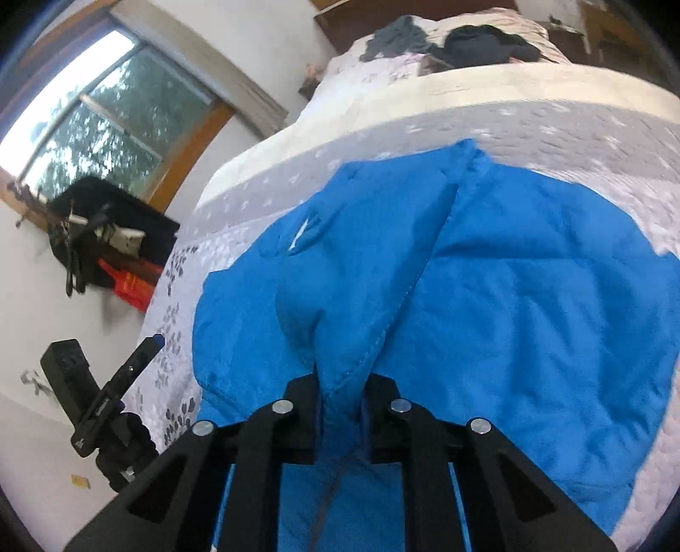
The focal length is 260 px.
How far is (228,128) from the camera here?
1.611 meters

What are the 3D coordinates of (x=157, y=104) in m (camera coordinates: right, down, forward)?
(-1.341, -1.345, 1.174)

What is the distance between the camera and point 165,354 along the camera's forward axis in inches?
18.10

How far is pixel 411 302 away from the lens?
7.31 inches

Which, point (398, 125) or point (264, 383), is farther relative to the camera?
point (398, 125)

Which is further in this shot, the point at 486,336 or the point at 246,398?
the point at 246,398

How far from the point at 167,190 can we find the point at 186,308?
137.6 cm

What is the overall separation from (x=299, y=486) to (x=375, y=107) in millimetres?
540

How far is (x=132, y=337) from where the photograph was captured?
1.163m

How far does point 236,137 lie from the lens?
5.513ft

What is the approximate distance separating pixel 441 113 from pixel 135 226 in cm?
129.8

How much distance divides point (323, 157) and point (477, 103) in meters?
0.262

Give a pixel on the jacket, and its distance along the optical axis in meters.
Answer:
(510, 276), 0.145 meters

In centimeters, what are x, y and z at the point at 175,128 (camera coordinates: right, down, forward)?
(-121.5, -117.2, 135.1)

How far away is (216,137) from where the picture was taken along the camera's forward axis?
1548mm

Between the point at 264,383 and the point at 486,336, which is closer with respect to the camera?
the point at 486,336

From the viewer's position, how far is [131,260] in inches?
38.46

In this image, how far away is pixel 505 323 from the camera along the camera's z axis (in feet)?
0.452
